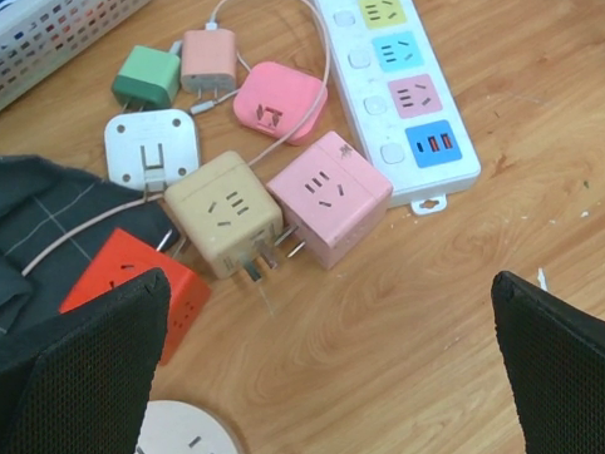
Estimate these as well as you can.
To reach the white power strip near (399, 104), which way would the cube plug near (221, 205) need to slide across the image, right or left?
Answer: right
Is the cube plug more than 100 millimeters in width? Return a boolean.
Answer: False
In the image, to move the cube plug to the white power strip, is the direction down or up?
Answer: up
